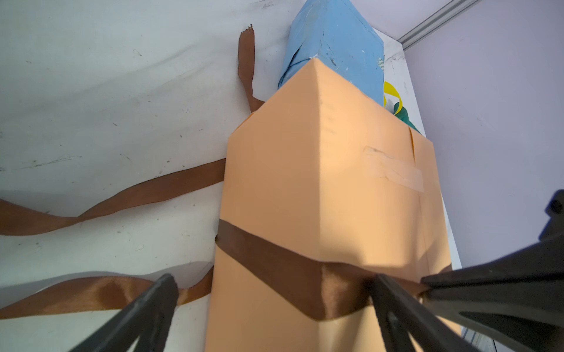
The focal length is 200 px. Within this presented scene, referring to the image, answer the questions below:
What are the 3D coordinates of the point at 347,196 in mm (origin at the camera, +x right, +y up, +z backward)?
(35, -11, -100)

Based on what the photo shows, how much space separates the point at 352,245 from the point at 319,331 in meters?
0.04

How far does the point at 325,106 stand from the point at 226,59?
7.27 inches

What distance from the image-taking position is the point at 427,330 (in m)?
0.07

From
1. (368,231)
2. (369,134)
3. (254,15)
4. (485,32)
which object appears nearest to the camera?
(368,231)

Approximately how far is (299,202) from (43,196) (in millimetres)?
175

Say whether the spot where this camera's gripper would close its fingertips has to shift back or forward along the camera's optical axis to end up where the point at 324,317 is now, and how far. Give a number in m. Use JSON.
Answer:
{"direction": "back", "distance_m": 0.017}

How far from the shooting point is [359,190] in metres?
0.11

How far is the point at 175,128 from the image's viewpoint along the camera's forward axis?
0.625 ft

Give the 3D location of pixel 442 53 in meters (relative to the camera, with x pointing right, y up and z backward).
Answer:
(0.474, 0.323, -0.564)

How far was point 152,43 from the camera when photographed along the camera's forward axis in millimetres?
193

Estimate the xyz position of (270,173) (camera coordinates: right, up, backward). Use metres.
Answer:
(-0.005, 0.000, -0.126)

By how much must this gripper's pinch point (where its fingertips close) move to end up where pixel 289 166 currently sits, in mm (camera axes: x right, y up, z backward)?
(7, 54, -16)

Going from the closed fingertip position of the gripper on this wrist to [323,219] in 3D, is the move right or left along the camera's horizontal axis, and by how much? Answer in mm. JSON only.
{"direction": "right", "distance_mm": 20}

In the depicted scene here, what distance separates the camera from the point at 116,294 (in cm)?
14.5

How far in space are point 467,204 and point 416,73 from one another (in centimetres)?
39.7

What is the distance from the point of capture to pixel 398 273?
4.45 inches

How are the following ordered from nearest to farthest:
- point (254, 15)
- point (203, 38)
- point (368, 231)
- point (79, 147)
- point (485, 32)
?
1. point (368, 231)
2. point (79, 147)
3. point (203, 38)
4. point (254, 15)
5. point (485, 32)

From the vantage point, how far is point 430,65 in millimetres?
590

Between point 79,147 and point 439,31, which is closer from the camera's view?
point 79,147

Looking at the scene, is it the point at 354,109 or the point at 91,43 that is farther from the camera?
the point at 91,43

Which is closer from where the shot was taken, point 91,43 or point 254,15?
point 91,43

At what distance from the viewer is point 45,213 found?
13.4 cm

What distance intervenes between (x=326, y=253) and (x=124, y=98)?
200 mm

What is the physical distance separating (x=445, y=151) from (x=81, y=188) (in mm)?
785

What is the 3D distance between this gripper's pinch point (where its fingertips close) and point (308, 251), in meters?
0.02

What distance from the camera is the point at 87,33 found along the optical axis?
0.542 ft
